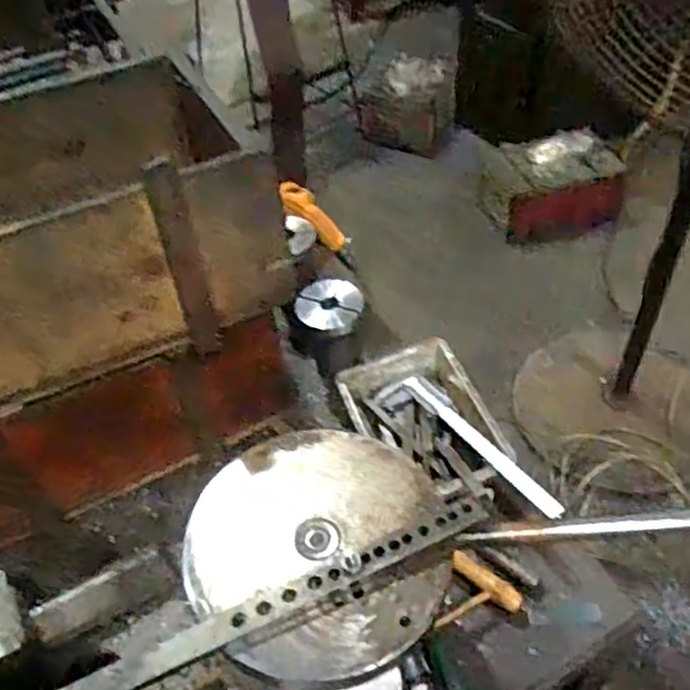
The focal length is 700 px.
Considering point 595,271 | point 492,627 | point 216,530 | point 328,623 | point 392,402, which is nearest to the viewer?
point 328,623

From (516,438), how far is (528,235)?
90.1 cm

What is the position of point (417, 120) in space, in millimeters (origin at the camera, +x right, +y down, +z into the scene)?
(248, -766, 2414)

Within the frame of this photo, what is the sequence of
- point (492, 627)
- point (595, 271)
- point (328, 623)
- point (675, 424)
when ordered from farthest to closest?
point (595, 271)
point (675, 424)
point (492, 627)
point (328, 623)

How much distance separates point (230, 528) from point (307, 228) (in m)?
0.417

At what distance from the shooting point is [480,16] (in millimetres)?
2304

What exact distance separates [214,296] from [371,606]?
0.907ft

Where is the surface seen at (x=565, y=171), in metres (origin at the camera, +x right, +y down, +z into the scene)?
(0.650, -0.512, 2.076)

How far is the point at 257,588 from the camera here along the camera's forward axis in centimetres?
48.8

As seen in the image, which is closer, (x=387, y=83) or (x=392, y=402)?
(x=392, y=402)

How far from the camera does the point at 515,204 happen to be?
2144mm

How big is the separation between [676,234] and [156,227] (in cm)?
105.5

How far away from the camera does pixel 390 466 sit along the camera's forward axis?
1.796 feet

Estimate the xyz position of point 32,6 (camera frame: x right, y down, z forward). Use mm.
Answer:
(-490, -531, 1117)

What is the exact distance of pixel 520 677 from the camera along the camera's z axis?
56.7 cm

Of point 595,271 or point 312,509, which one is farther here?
point 595,271

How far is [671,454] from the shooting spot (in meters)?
1.529

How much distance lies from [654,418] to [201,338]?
126.3cm

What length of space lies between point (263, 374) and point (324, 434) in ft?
0.517

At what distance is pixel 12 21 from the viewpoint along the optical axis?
3.633 ft

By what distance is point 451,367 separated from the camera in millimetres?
742

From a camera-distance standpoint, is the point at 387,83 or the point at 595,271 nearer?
the point at 595,271

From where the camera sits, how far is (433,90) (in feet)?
7.860
